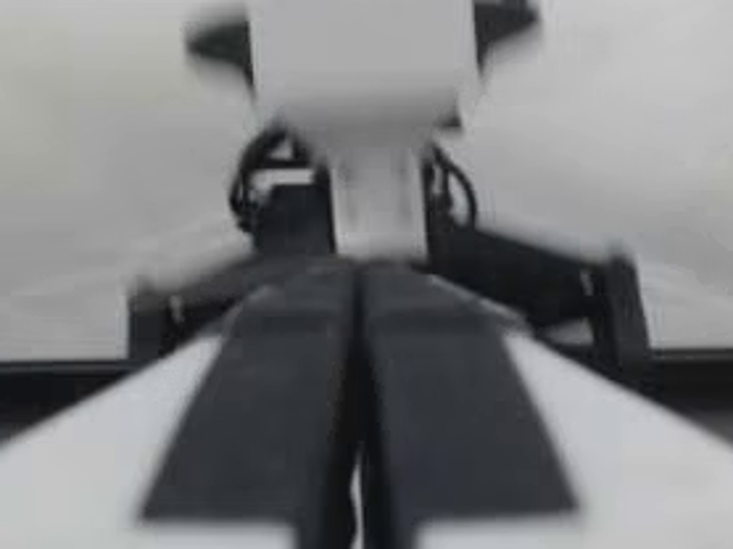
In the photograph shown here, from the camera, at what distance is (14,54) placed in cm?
93.9

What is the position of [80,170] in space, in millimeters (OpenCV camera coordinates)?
(-164, -60, 967)

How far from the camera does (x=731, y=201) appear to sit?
96.7 centimetres

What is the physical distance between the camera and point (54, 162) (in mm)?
964

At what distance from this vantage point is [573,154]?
972mm

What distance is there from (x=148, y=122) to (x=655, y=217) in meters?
0.297

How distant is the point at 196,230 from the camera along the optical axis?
0.987 meters

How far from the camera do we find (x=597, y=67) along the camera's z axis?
950 mm

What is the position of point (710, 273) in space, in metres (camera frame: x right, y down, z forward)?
(0.201, -0.001, 0.984)

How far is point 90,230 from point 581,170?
287 mm

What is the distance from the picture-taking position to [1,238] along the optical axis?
97.7cm

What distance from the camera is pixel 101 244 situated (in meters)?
0.984

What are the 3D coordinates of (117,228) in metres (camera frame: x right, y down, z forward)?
(-0.145, -0.027, 0.982)

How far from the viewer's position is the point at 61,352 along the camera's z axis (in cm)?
100.4

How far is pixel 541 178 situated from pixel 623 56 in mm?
87

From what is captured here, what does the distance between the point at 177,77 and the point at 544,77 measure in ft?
0.683
